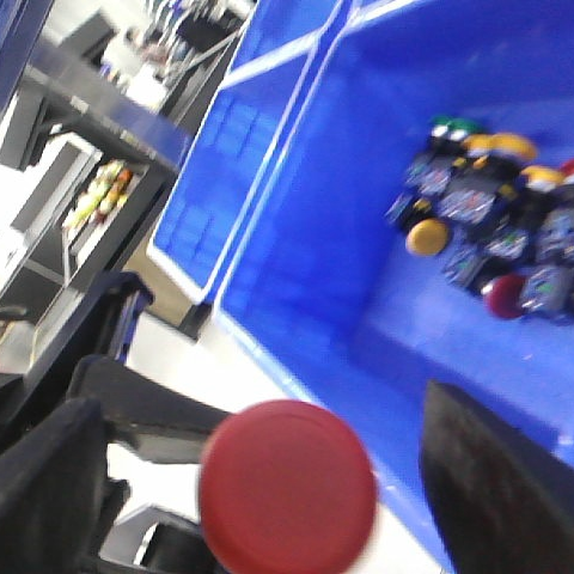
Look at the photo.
The yellow button @ (x=427, y=238) width? Answer in centimetres. Return JSON. Answer: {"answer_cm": 3.8}
I need to know which is nearer the camera, the red button @ (x=286, y=472) or the blue crate @ (x=350, y=319). Return JSON. Answer: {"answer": "red button"}
Using depth, how far is the blue crate @ (x=350, y=319) from the red button @ (x=286, y=472)? Answer in centimetres. Return JSON. Answer: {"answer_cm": 53.1}
Depth estimate for the yellow button @ (x=427, y=238), please. Answer in centimetres. Return JSON. Answer: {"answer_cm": 56.2}
